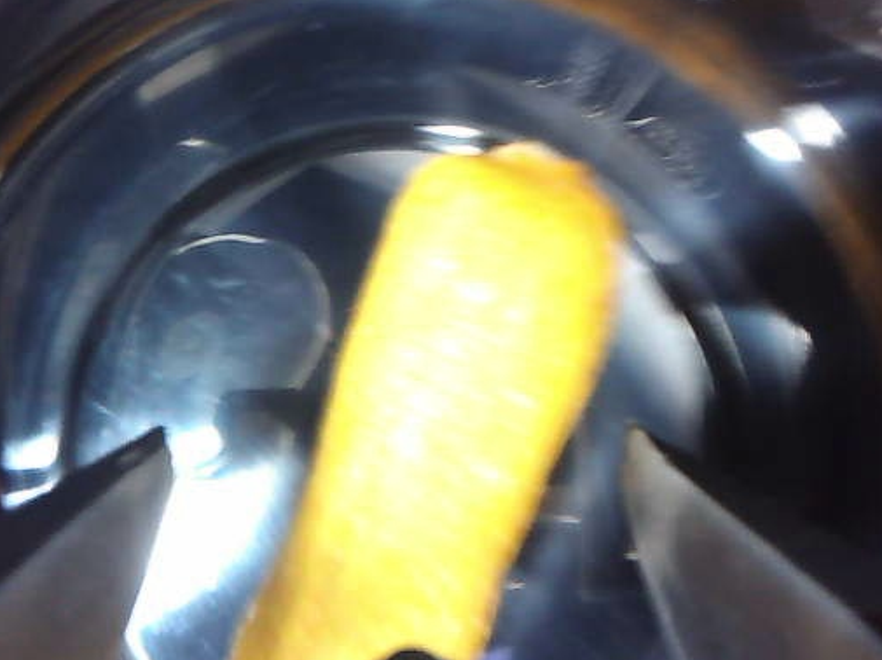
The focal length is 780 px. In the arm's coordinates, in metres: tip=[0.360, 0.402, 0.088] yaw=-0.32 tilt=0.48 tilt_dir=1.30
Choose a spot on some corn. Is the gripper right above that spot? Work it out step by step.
Corn: at (439, 419)
Spot straight below the gripper: (399, 446)
Offset right in the picture ≈ 0.005 m
Offset up in the picture ≈ 0.006 m
Picture right, in the arm's axes = (cos(yaw), sin(yaw)) = (cos(-0.32), sin(-0.32)) = (0.949, -0.315)
Picture up, in the arm's axes = (-sin(yaw), cos(yaw)) = (0.315, 0.949)
Move = offset right × picture right + offset up × picture up = 0.005 × (0.949, -0.315) + 0.006 × (0.315, 0.949) = (0.007, 0.004) m
Target = tip + move = (0.360, 0.402) + (0.007, 0.004) = (0.367, 0.406) m
Length of the move = √(0.007² + 0.004²) = 0.008 m
Lined up (within 0.02 m)? 0.008 < 0.02, so yes
